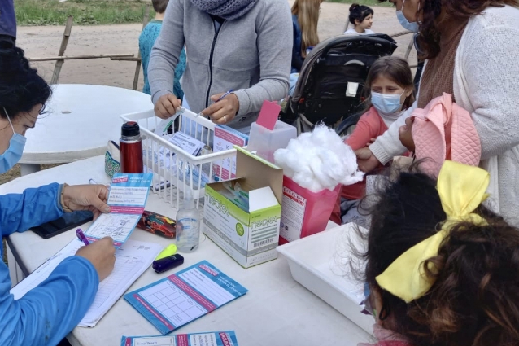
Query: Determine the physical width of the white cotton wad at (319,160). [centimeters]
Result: 15.3 cm
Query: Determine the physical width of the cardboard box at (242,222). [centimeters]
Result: 13.4 cm
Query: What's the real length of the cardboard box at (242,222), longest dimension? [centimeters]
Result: 19.4 cm
